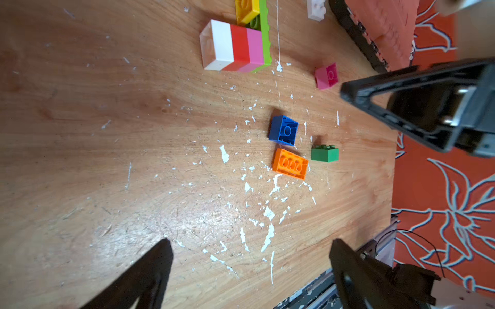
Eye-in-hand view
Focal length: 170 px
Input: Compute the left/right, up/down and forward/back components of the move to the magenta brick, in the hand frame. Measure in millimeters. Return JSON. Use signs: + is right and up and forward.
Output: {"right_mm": 120, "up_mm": 61, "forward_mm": 227}
